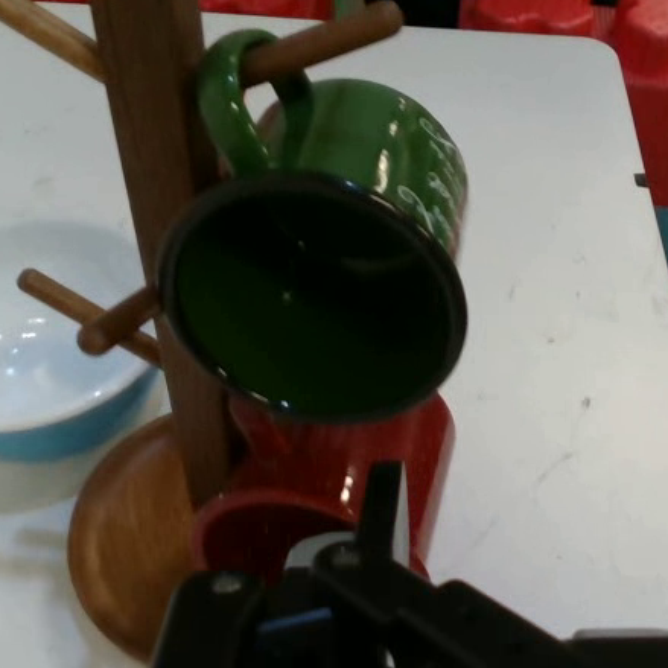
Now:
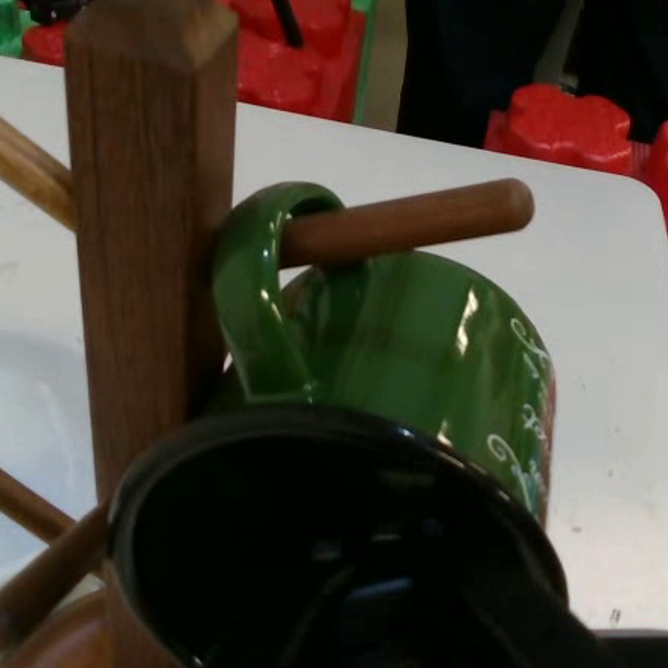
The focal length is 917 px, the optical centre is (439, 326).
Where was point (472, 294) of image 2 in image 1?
[393, 104]
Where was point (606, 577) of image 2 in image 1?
[577, 374]
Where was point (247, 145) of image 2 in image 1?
hidden
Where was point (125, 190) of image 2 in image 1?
[131, 43]
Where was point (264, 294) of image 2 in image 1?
[234, 106]
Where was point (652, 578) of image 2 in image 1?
[616, 371]
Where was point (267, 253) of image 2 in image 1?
[231, 78]
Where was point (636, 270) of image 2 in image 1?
[597, 121]
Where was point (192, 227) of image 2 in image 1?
[179, 64]
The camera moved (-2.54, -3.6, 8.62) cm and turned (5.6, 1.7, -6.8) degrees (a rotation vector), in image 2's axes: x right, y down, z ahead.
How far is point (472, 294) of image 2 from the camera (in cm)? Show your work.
Same point in image 1: (393, 104)
Lens distortion: small
Corrected for the turn = (393, 104) rotated by (-5.6, -1.7, 6.8) degrees = (388, 191)
Parallax in y = 191 - 294 = -103 px
Pixels from centre = 191 - 326 = -135 px
Depth = (focal length × move down - pixels from centre × move ahead) / parallax = (917 × (-3.6) - (-135) × 8.62) / (-103) = (-3301.2 - (-1163.7)) / (-103) = -2137.5 / (-103) = 20.8 cm
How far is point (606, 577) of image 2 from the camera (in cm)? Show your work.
Same point in image 1: (577, 374)
Lens distortion: small
Corrected for the turn = (577, 374) rotated by (-5.6, -1.7, 6.8) degrees = (539, 479)
Parallax in y = 479 - 577 = -98 px
Pixels from centre = 479 - 326 = 153 px
Depth = (focal length × move down - pixels from centre × move ahead) / parallax = (917 × (-3.6) - 153 × 8.62) / (-98) = (-3301.2 - 1318.86) / (-98) = -4620.06 / (-98) = 47.1 cm
